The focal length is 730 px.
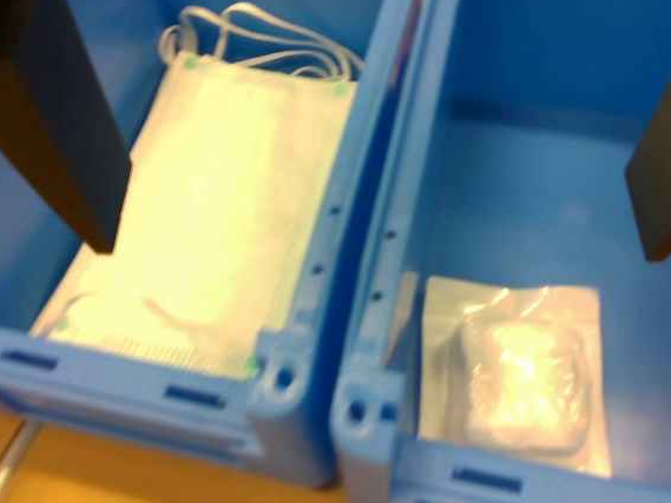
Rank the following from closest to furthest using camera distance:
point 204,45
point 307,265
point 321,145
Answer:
1. point 307,265
2. point 321,145
3. point 204,45

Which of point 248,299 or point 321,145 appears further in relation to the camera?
point 321,145

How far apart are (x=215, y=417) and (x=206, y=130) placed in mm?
166

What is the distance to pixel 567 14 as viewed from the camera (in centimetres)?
32.0

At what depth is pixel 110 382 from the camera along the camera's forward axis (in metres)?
0.248

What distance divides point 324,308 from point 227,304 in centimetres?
11.7

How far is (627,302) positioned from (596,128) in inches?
3.82

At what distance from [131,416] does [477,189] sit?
193 millimetres

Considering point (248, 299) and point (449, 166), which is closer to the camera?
point (248, 299)

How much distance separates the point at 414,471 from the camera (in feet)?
0.742

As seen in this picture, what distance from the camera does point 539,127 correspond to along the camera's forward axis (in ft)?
1.214

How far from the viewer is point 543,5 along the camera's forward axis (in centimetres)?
31.9

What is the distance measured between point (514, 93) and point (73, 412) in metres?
0.252

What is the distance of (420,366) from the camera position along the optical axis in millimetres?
302

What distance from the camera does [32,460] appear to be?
0.296 metres

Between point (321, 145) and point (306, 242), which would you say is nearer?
point (306, 242)

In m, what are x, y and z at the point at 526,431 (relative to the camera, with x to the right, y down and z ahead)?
(0.069, 0.065, 0.262)

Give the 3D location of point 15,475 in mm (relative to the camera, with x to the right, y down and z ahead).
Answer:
(-125, 88, 292)

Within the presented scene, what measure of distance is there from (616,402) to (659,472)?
30mm

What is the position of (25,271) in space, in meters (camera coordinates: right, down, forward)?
(-0.125, 0.008, 0.300)

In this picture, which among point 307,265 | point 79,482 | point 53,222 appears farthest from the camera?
point 53,222

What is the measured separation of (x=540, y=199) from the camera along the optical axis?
13.73 inches

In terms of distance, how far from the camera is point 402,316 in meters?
0.234
